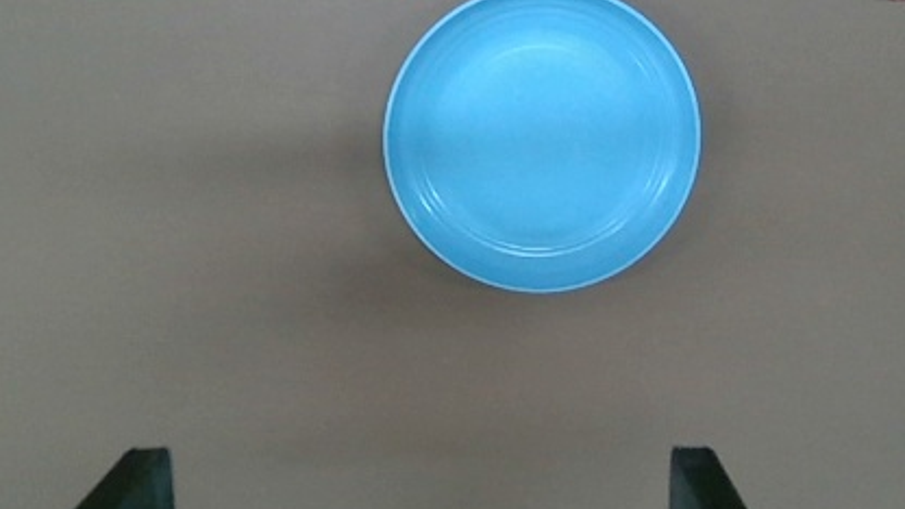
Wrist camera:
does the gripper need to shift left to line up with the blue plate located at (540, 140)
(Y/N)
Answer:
N
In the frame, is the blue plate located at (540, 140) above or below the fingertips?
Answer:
above
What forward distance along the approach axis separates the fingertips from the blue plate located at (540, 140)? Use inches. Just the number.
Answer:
15.0
